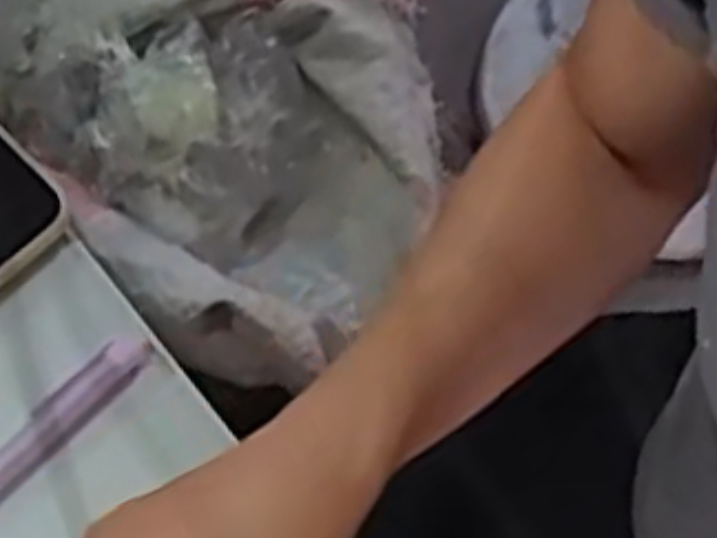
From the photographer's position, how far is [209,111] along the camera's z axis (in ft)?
3.02

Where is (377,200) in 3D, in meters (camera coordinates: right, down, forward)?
(0.014, -0.054, 1.047)

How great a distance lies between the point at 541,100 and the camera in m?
0.49

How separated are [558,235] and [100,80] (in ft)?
1.91

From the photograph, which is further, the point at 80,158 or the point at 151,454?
the point at 80,158

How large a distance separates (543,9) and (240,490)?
1251 millimetres

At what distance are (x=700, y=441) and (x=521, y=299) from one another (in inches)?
3.79

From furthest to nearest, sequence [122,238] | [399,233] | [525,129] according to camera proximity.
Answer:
[399,233] → [122,238] → [525,129]

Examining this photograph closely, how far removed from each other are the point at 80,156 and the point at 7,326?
0.51 metres

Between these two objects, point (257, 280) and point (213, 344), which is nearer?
point (213, 344)

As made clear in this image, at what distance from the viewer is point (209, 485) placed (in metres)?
0.41

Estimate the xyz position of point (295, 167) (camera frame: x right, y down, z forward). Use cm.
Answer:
(-5.0, -8.0, 103.2)

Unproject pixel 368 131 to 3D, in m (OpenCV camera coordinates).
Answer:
(0.006, -0.104, 1.009)

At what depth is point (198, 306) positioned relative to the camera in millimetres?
905

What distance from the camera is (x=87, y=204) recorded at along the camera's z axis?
3.211ft

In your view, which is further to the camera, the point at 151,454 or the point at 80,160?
the point at 80,160

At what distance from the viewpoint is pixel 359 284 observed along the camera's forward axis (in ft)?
3.34

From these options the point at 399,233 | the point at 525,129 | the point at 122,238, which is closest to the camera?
the point at 525,129

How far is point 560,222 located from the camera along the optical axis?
1.548 ft

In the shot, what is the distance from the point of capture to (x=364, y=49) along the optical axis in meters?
1.01

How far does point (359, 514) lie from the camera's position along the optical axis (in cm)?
40.4

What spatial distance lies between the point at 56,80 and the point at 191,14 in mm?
115

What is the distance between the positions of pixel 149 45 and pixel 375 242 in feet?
0.76
